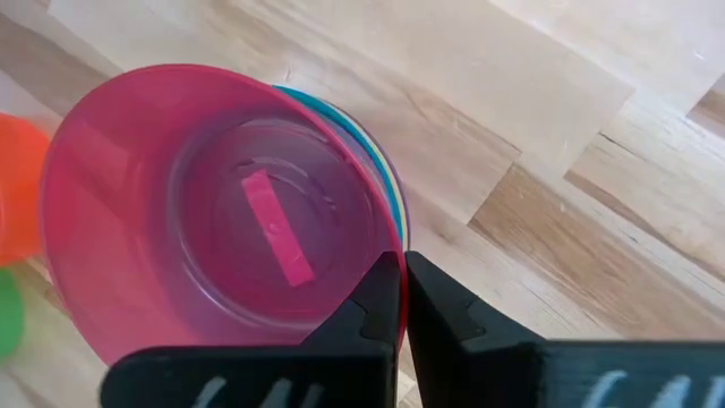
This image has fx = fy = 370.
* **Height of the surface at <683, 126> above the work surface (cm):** 0
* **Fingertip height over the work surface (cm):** 8
